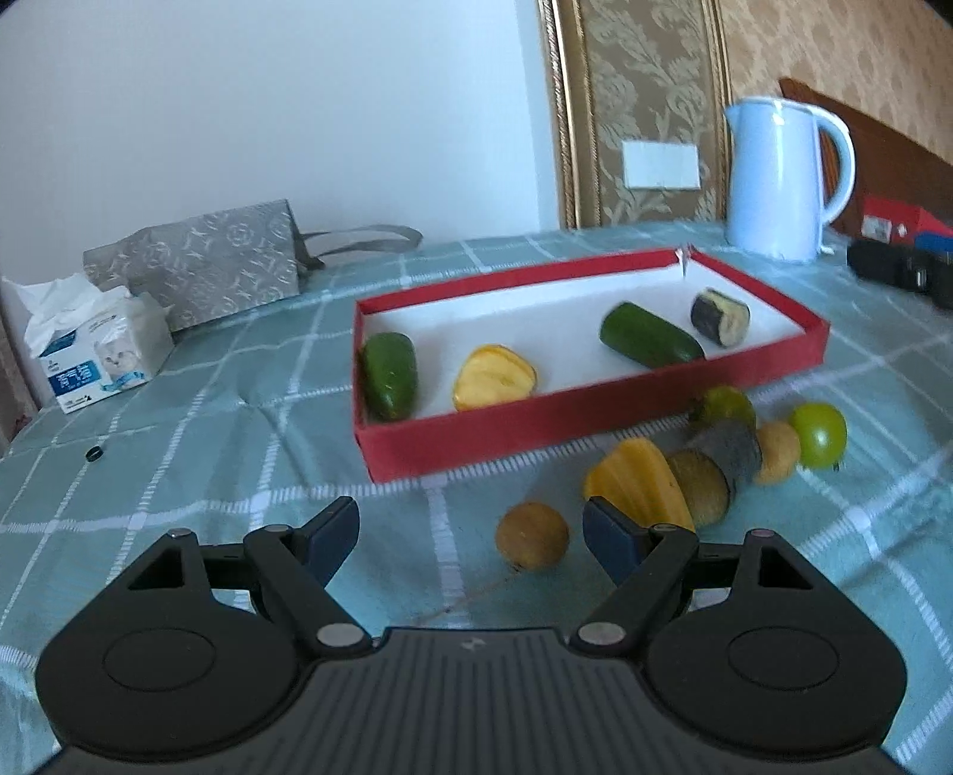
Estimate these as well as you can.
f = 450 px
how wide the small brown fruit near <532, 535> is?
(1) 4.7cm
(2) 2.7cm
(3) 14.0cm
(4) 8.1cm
(2) 2.7cm
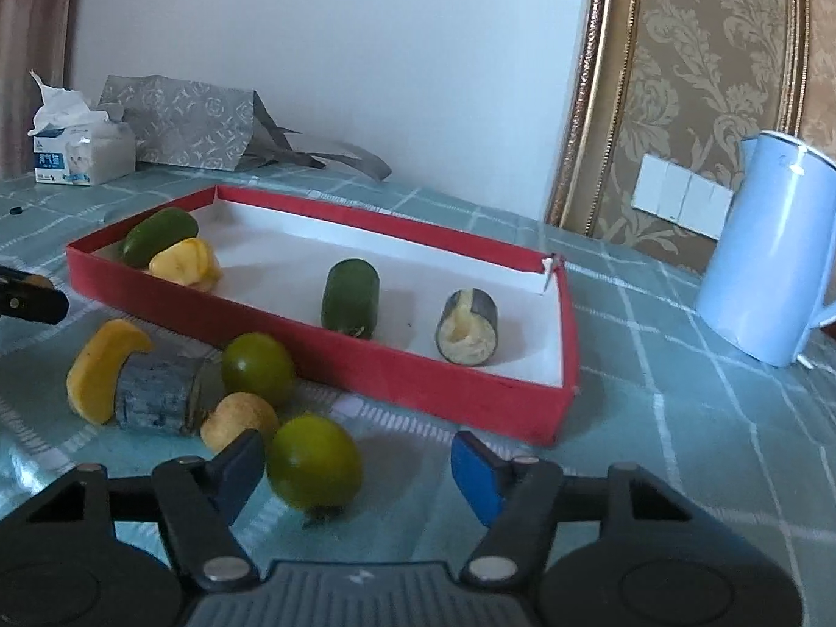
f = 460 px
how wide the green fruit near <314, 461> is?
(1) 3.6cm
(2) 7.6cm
(1) 3.6cm
